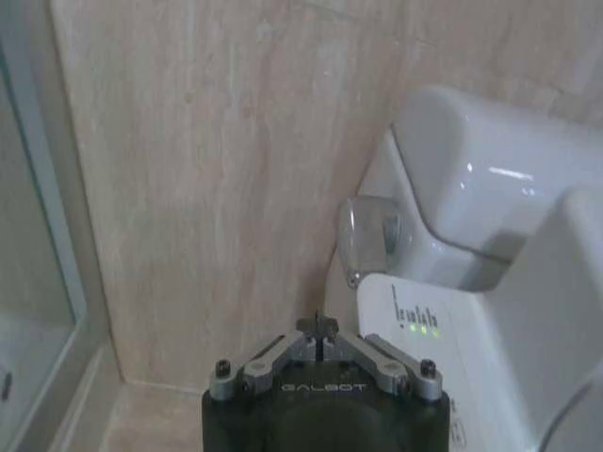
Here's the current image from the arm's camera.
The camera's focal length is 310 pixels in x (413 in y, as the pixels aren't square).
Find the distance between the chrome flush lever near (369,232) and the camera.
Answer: 0.268 metres
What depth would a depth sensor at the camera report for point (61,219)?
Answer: 0.400 metres
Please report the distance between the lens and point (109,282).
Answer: 0.511 metres
